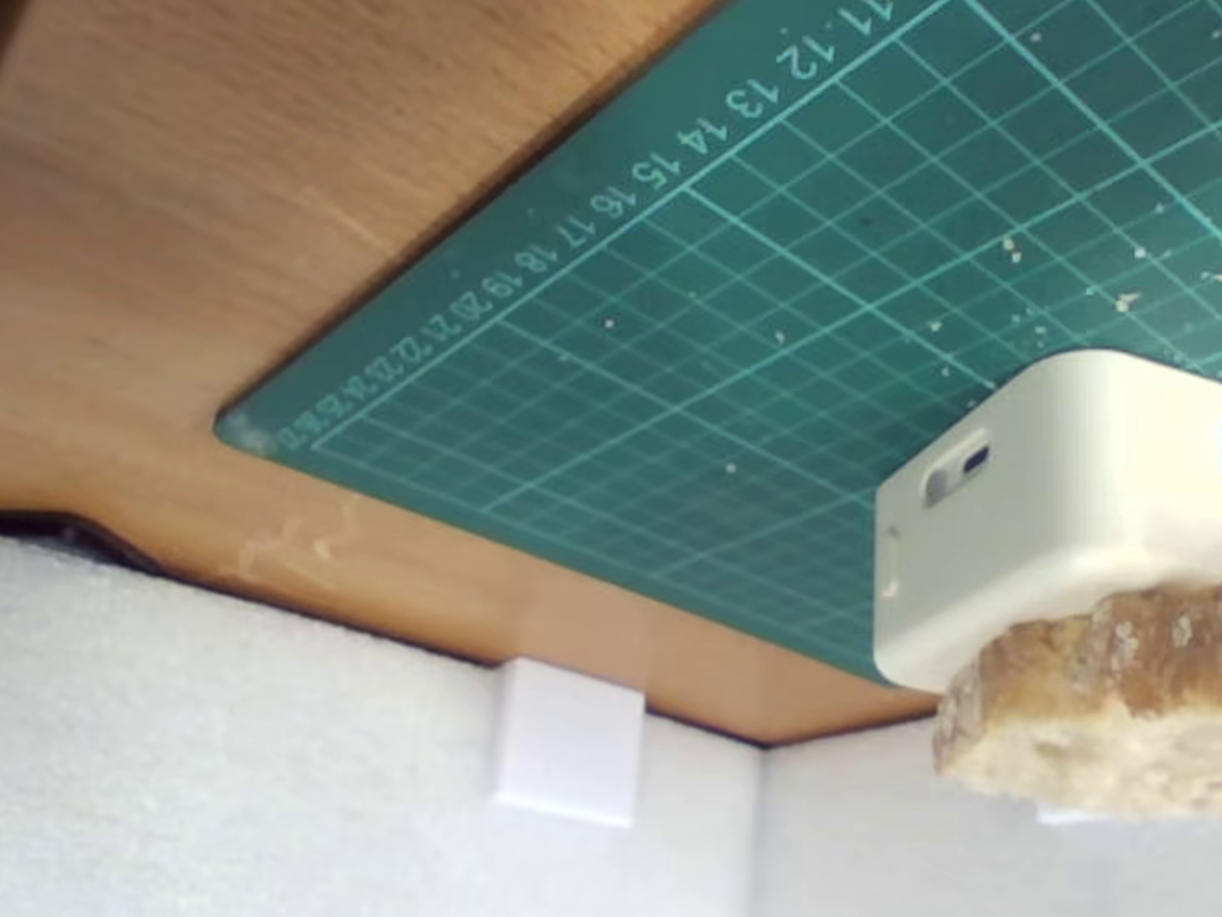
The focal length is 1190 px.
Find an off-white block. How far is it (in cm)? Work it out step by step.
Location: (569, 733)
Opposite edges: (560, 814), (573, 671)
Size in pixels = √((573 − 560)² + (814 − 671)²) = 144 px
True size ≈ 7.1 cm
Depth = focal length × true size ÷ size in pixels = 1190 × 7.1 ÷ 144 = 58.7 cm
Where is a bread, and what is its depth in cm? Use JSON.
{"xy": [1185, 704], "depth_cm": 27.4}
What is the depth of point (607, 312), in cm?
31.9
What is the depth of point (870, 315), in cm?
31.1
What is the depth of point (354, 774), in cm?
53.0
